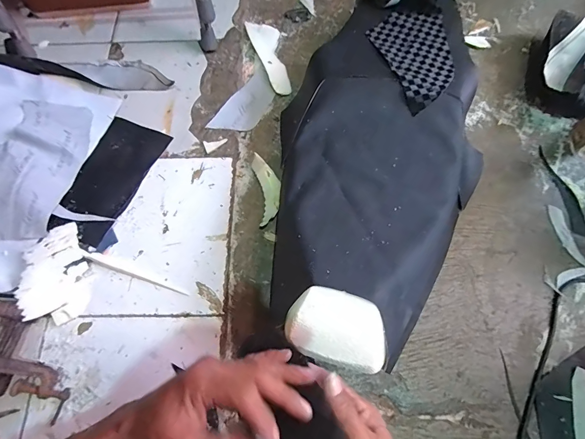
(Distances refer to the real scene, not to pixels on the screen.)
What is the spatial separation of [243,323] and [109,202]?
1.065 ft

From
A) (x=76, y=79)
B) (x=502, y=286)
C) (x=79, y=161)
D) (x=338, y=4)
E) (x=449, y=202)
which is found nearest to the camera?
(x=449, y=202)

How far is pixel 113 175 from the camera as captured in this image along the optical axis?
63.9cm

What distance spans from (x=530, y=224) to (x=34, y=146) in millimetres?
899

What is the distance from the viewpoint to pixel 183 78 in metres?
0.73

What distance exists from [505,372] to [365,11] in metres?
0.69

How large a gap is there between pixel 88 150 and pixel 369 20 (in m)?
0.60

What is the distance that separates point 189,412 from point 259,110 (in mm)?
579

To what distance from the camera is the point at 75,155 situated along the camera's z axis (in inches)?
25.39

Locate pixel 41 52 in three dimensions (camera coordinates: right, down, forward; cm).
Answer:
(-55.9, -37.1, 76.1)

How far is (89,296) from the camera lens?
0.57 m

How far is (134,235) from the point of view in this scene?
1.977ft

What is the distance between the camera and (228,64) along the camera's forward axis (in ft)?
2.43

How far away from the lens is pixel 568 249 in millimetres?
576

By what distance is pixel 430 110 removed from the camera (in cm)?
55.5

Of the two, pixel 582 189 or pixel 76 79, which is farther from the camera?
pixel 76 79

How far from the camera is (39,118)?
66.0 centimetres

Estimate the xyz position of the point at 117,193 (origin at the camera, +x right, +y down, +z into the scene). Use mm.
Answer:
(-319, -48, 624)

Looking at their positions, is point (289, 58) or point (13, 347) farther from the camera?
point (289, 58)

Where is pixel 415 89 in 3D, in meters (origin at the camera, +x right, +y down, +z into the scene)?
(0.204, -0.214, 0.563)

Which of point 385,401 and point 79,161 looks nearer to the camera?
point 385,401

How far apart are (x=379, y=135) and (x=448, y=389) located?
0.41 m

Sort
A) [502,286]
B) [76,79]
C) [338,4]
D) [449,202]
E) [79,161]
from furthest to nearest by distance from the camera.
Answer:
[338,4], [76,79], [79,161], [502,286], [449,202]
